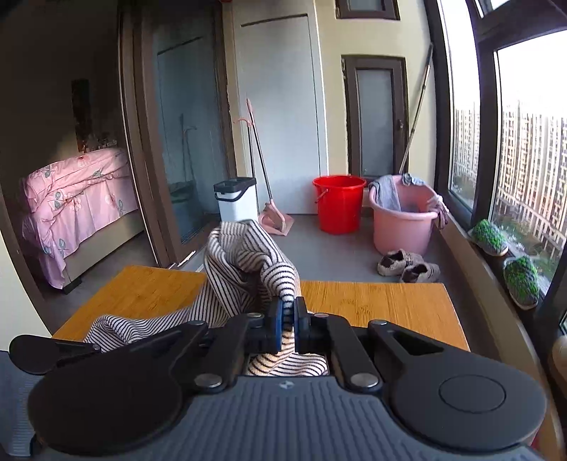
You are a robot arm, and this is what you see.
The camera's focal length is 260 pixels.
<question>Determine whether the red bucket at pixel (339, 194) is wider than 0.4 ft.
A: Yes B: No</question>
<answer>A</answer>
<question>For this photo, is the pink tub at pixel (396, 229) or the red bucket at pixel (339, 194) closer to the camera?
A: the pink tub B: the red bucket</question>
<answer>A</answer>
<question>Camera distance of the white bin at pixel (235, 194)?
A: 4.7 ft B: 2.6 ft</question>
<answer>A</answer>
